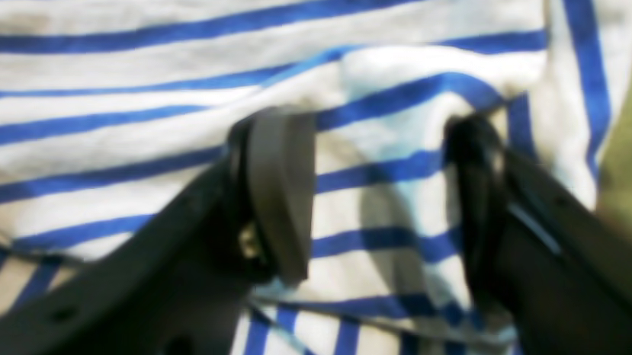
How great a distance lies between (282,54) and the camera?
136mm

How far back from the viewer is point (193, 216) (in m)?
0.084

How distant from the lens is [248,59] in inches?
5.52

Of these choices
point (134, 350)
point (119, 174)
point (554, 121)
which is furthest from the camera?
point (119, 174)

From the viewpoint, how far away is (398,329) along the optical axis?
0.106m

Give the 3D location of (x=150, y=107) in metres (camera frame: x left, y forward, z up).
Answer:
(0.050, 0.137, 0.022)

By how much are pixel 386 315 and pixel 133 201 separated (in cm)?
7.9

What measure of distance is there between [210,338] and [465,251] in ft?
0.186

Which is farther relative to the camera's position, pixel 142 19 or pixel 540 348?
pixel 142 19

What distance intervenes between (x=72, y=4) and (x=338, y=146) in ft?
0.363

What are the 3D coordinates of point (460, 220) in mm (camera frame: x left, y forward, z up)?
(-34, 95, -10)

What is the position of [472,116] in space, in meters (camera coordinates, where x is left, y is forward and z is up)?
(-0.037, 0.095, 0.014)

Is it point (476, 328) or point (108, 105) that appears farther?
point (108, 105)

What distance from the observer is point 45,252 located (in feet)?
0.434

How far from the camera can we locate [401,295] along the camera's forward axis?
10.3 centimetres

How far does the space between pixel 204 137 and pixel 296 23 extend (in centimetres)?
4.6

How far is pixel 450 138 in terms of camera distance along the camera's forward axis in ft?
0.319

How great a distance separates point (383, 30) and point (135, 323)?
9.9cm

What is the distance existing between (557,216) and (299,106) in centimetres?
7.0

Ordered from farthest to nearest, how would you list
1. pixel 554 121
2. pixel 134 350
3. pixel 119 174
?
pixel 119 174 > pixel 554 121 > pixel 134 350

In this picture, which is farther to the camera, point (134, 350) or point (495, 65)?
point (495, 65)

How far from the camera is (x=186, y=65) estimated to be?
146 mm

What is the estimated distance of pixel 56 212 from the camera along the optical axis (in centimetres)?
13.3
